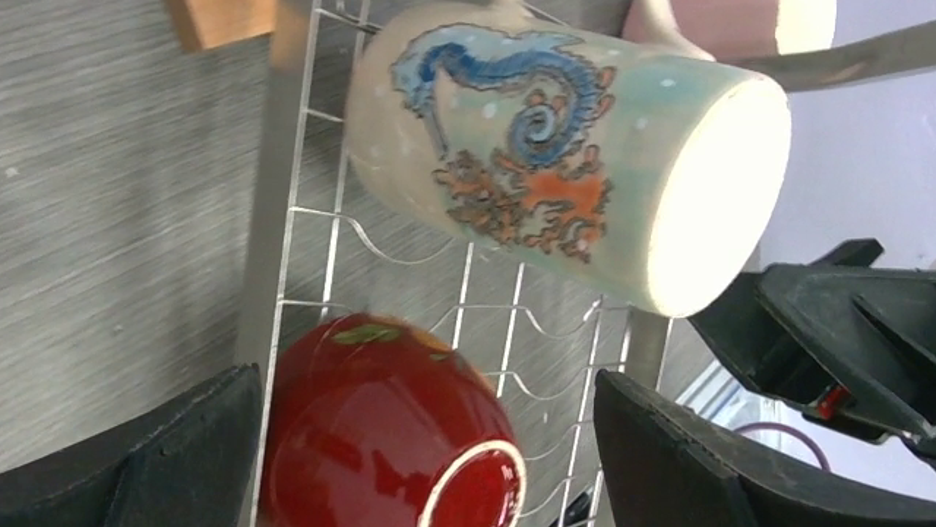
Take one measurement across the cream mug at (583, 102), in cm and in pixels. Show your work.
Actual span: about 14.9 cm
Opposite edges: (385, 26), (782, 180)
Span in pixels = sqrt((782 - 385)^2 + (180 - 26)^2) = 426 px
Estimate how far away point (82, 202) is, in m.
0.242
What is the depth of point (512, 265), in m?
0.413
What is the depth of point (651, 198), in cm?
16.5
